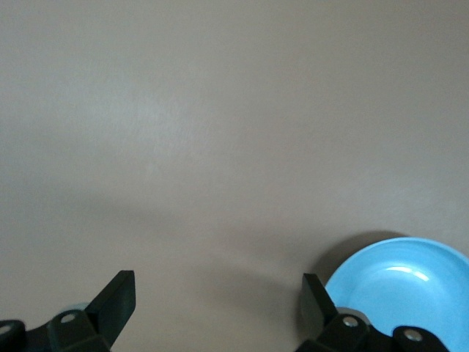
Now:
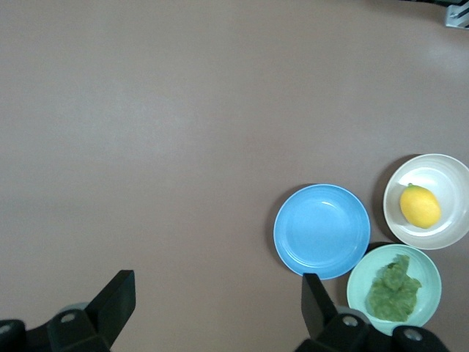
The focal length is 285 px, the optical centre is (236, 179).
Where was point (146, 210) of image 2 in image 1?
[99, 211]
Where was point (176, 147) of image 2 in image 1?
[180, 114]
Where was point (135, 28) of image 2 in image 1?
out of view
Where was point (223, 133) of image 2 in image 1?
[267, 110]
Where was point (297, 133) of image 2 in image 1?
[393, 141]
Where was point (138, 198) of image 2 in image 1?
[93, 186]
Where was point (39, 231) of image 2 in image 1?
out of view
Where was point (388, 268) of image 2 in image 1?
out of view
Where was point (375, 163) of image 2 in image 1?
out of view
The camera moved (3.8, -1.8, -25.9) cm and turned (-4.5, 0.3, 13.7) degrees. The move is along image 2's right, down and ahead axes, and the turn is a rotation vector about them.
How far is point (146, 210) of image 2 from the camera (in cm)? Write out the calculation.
In image 1: (99, 211)
Lens distortion: small
With the camera's turn undone = (99, 211) rotated by (4.5, -0.3, -13.7) degrees = (107, 220)
Disparity in x = 107 - 146 = -39 px
Pixels from centre = 107 - 236 = -129 px
Depth = (focal length * move right - pixels from centre * move ahead) / disparity = (285 * 3.8 - (-129) * (-25.9)) / (-39) = (1083 - 3341.1) / (-39) = -2258.1 / (-39) = 57.9 cm
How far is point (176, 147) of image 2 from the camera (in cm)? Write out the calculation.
In image 1: (180, 114)
Lens distortion: small
With the camera's turn undone = (180, 114) rotated by (4.5, -0.3, -13.7) degrees = (161, 106)
Disparity in y = 106 - 147 = -41 px
Pixels from centre = 106 - 179 = -73 px
Depth = (focal length * move down - pixels from centre * move ahead) / disparity = (285 * (-1.8) - (-73) * (-25.9)) / (-41) = (-513 - 1890.7) / (-41) = -2403.7 / (-41) = 58.6 cm
